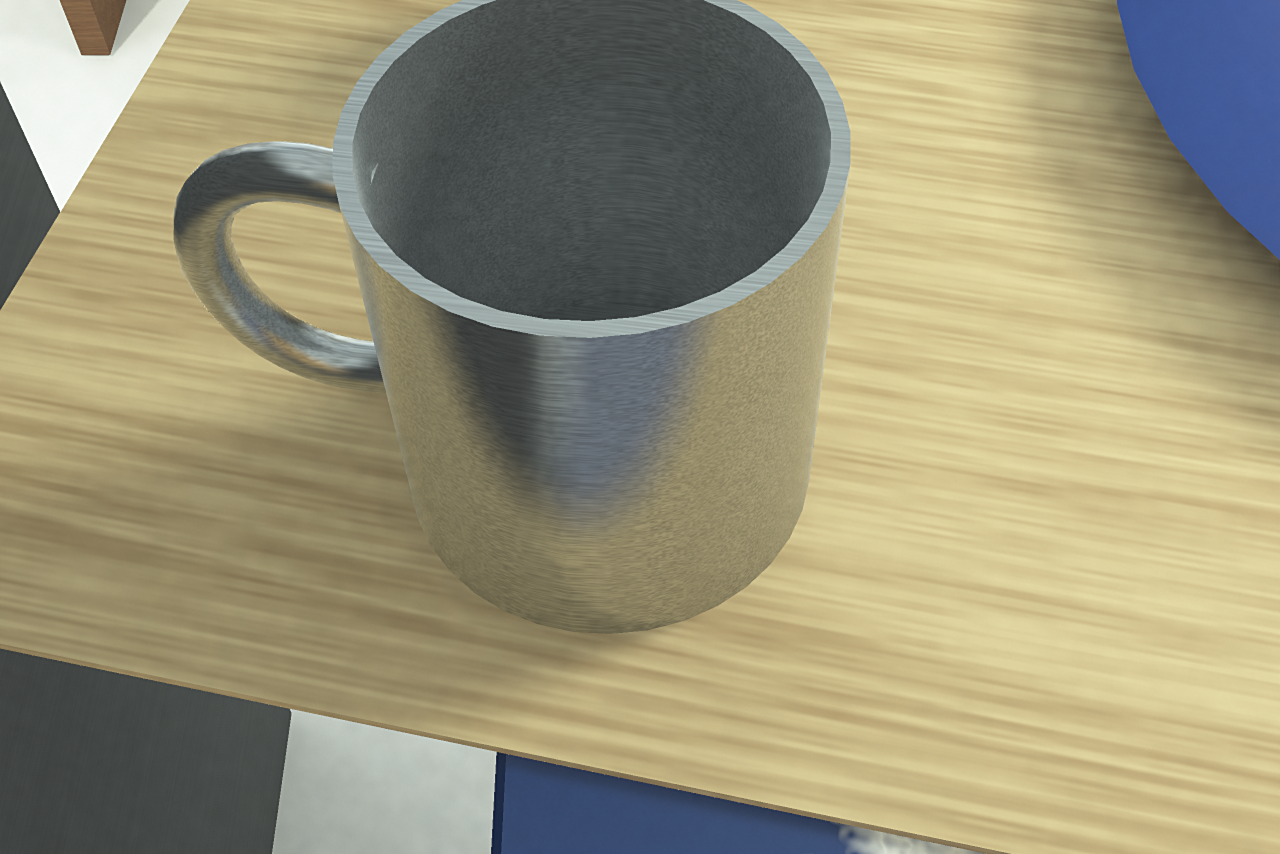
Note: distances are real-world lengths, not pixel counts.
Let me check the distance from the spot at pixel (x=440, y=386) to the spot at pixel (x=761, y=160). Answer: 7.6 cm
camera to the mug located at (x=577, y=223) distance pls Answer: 30.3 cm
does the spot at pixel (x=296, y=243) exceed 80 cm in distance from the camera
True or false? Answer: False
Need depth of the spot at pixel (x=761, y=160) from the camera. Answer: 27.1 cm
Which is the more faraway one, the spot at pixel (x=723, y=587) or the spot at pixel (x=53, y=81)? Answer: The spot at pixel (x=53, y=81)
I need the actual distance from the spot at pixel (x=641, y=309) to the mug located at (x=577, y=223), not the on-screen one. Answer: 2.8 cm
